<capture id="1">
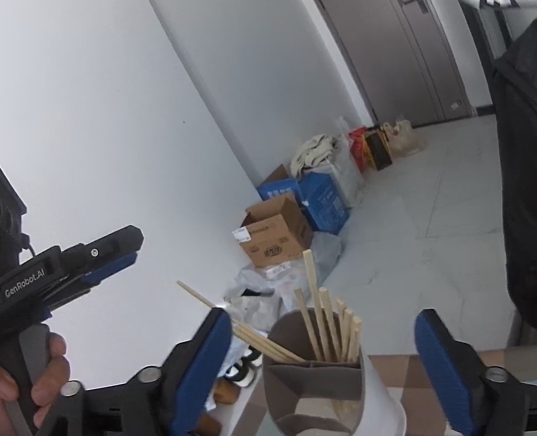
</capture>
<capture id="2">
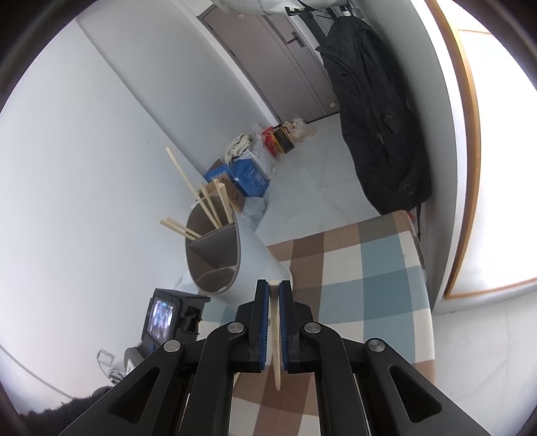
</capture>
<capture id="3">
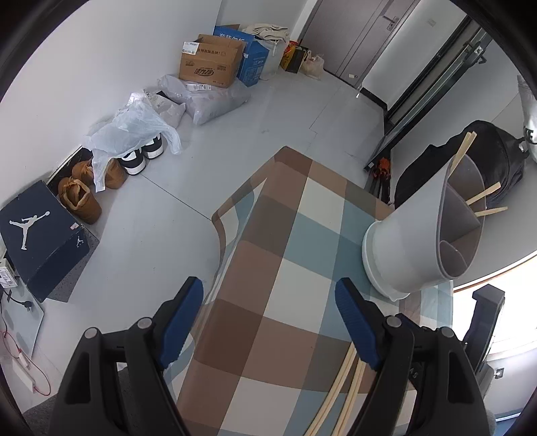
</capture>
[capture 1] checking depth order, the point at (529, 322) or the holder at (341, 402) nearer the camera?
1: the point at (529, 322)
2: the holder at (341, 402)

2: the holder at (341, 402)

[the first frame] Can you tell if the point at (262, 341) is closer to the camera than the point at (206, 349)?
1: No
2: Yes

1: No

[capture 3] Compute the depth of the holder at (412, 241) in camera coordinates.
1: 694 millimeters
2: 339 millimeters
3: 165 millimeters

3: 165 millimeters

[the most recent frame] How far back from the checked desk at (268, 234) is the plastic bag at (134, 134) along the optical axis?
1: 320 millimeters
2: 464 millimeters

1: 320 millimeters

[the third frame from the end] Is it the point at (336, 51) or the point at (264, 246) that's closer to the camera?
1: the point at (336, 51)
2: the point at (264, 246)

2: the point at (264, 246)

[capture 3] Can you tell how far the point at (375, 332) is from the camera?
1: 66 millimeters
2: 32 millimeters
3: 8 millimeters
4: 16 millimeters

1: 66 millimeters

